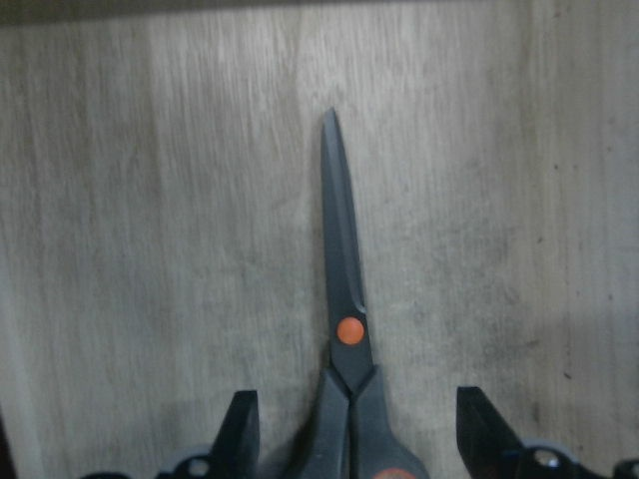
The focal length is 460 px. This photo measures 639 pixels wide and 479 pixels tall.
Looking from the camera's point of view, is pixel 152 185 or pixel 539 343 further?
pixel 539 343

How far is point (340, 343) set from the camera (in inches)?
6.76

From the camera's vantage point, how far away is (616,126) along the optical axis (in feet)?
0.578

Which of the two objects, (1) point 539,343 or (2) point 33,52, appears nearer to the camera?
(2) point 33,52

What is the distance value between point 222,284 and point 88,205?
0.177ft

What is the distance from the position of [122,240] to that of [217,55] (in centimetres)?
7.3

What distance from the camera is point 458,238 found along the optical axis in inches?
7.02

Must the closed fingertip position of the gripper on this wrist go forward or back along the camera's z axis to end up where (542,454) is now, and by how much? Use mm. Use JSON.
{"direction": "back", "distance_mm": 54}

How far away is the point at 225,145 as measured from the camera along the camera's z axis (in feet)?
0.540

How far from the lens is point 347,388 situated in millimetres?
175

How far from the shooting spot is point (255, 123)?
16.5 cm

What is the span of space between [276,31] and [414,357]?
13.2cm

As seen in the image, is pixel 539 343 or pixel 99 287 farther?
pixel 539 343

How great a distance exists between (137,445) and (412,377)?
0.352 feet

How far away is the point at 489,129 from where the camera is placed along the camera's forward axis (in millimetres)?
175

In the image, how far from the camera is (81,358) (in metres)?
0.167

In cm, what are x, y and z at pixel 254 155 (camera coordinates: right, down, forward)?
(-2.4, -3.1, 16.6)

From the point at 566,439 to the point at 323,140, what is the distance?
157 millimetres

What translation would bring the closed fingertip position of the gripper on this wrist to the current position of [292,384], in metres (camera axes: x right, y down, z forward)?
(-0.023, -0.003, 0.016)

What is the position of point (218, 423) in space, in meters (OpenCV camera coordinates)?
(-0.039, 0.069, 0.175)

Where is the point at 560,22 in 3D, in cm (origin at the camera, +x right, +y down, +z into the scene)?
(9.0, -8.2, 17.3)

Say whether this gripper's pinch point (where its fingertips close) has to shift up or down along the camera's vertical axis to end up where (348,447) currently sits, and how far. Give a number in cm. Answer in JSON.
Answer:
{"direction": "down", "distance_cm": 2.1}

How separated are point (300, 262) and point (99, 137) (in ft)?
0.271

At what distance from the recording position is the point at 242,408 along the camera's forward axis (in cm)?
13.9

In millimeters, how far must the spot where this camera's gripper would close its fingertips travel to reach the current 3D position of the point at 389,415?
29
